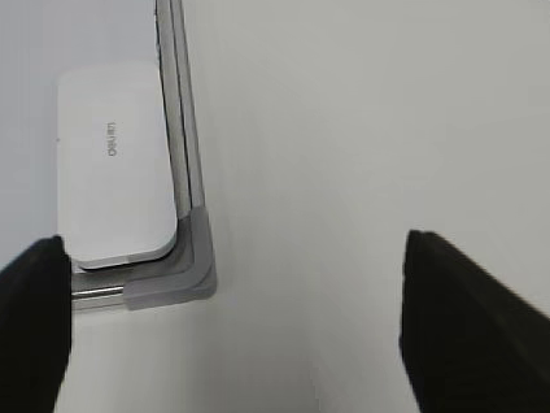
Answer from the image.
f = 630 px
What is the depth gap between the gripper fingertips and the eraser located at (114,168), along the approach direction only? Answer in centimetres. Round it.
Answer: around 23 cm
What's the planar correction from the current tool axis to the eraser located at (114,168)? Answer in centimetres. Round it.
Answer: 6 cm left / 9 cm down
